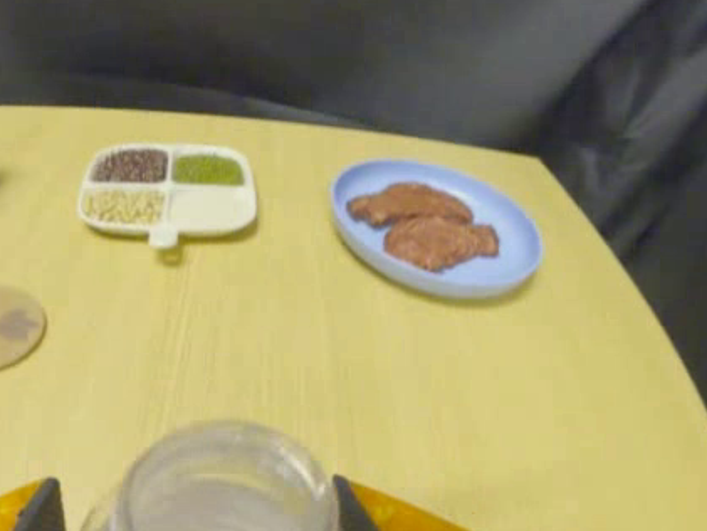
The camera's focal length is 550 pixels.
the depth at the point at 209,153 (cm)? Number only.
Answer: 49
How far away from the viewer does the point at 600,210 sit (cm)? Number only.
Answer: 76
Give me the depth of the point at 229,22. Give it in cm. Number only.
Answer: 67
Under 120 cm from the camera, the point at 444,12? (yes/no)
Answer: yes
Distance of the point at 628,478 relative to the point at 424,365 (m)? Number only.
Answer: 0.18
